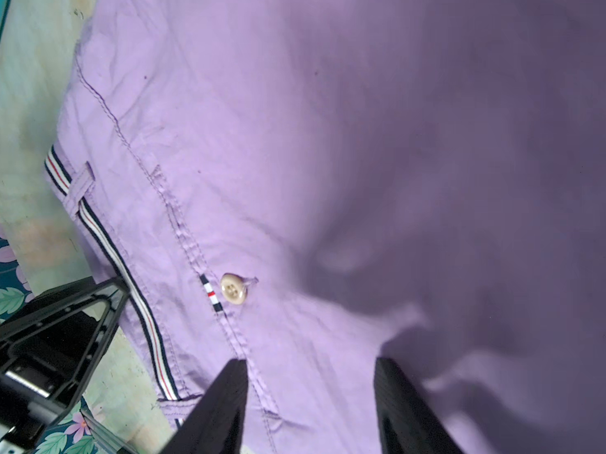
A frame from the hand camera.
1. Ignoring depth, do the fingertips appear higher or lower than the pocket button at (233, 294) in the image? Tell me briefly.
The fingertips are lower in the image.
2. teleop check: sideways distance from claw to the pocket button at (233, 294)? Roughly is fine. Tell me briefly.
Probably 3 centimeters left.
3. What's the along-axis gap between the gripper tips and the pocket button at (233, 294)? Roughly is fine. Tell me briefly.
Still 5 centimeters.
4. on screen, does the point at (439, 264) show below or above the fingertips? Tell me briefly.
In the picture, the point at (439, 264) is above the fingertips.
